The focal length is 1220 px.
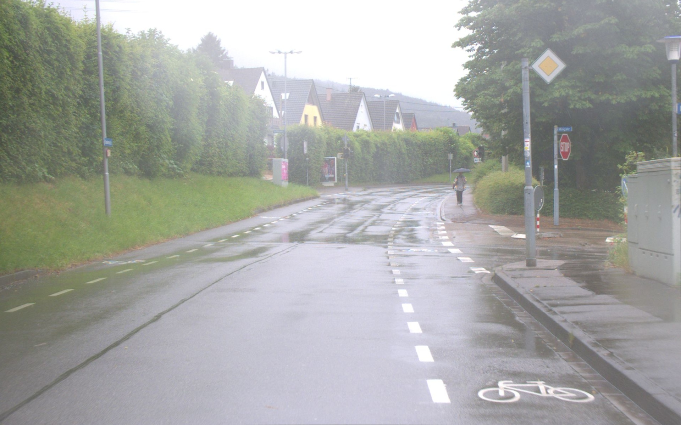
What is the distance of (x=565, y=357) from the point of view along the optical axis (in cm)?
1053

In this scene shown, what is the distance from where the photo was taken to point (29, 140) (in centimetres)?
2868

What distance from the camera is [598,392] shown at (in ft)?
29.1

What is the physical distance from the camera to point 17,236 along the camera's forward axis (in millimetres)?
22596

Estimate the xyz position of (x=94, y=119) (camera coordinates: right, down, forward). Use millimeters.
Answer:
(-6887, -2494, 34400)

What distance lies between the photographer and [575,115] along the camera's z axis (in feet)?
142

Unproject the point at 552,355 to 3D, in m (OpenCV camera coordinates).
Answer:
(1.86, 1.28, 10.58)

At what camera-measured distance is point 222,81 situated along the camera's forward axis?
54308 mm

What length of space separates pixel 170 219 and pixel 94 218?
4.72m

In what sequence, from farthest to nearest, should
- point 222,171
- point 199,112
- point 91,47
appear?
point 222,171, point 199,112, point 91,47

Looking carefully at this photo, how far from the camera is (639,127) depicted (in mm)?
43228

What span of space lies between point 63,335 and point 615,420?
6168mm

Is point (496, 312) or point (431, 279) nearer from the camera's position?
point (496, 312)

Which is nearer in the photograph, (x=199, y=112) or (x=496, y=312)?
(x=496, y=312)

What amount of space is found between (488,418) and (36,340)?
5.62 metres

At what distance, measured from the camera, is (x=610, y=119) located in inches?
1691

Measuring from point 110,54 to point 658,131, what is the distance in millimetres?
21180

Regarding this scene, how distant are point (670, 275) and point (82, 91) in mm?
19944

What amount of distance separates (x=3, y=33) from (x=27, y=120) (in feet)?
7.70

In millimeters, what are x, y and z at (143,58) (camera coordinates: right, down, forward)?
(-6307, -4824, 39392)

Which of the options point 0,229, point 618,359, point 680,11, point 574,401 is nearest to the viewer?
point 574,401

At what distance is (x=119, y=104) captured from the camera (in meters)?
36.2
